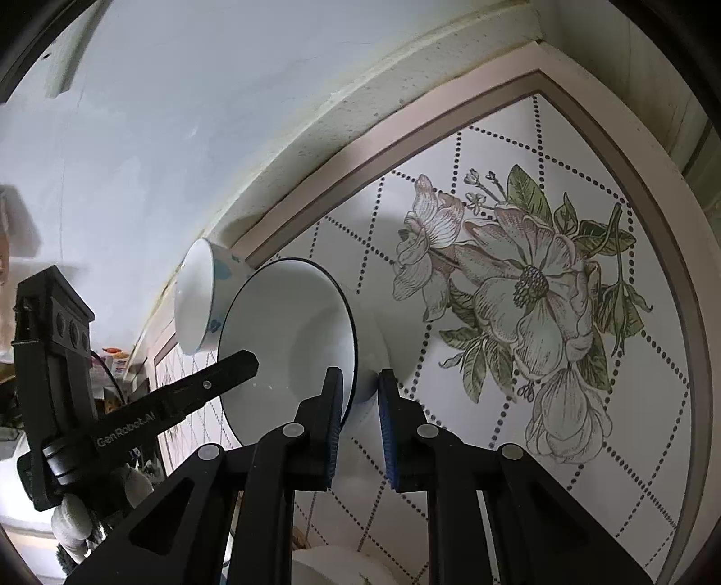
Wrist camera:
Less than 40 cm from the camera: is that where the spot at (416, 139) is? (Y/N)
Y
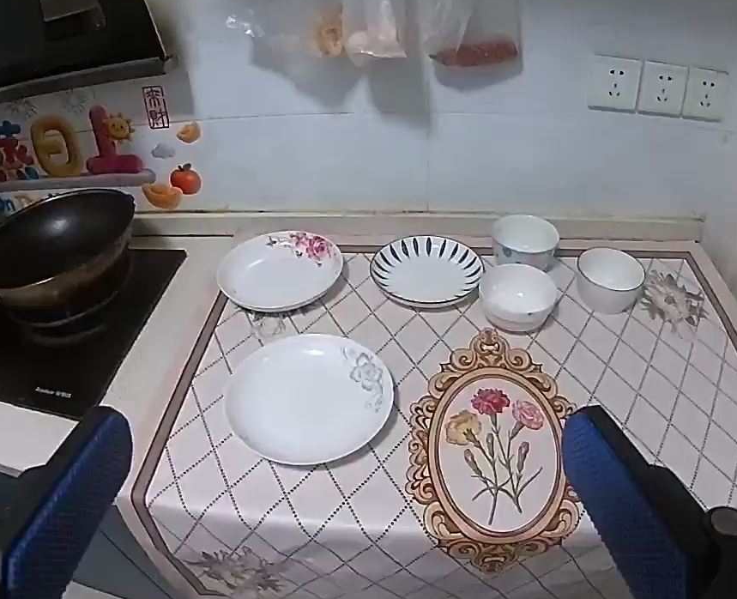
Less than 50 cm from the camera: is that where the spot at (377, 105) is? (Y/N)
N
